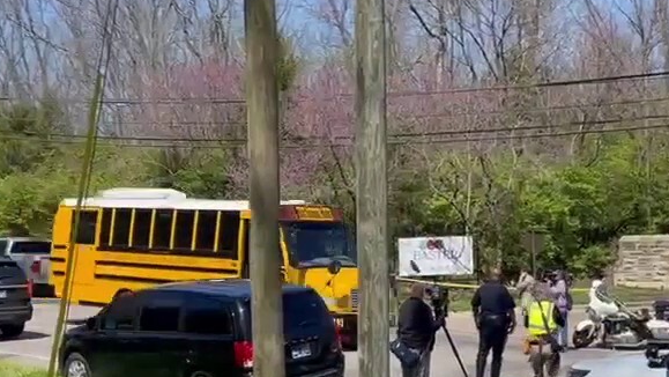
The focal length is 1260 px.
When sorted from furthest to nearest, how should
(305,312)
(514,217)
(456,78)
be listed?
(456,78), (514,217), (305,312)

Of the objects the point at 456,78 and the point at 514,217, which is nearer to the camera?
the point at 514,217

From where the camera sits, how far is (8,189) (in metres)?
51.3

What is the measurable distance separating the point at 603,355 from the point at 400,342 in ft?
26.6

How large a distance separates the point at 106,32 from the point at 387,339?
319 cm

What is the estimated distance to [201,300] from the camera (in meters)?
15.9

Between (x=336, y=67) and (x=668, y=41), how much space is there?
1703 cm

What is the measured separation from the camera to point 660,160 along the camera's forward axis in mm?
44974

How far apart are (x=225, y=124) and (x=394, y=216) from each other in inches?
322

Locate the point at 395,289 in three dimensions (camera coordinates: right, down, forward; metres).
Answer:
(1.47, 2.43, 30.18)

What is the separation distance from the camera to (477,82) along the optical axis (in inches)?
2007

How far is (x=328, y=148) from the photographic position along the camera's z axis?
42.3 metres

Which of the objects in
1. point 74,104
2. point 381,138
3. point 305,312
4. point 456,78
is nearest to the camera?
point 381,138

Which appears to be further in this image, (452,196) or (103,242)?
(452,196)

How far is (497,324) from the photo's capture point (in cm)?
1775

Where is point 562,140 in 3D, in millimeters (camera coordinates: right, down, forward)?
(8443, -1787, 46113)

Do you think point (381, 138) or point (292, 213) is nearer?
point (381, 138)

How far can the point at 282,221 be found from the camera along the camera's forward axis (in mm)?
23935

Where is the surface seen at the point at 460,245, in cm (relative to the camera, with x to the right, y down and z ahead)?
(323, 147, 3211)

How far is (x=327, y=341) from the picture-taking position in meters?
16.3

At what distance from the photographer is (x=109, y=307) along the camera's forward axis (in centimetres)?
1720

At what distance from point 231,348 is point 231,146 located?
1250 inches

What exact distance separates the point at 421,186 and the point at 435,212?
3.81 feet
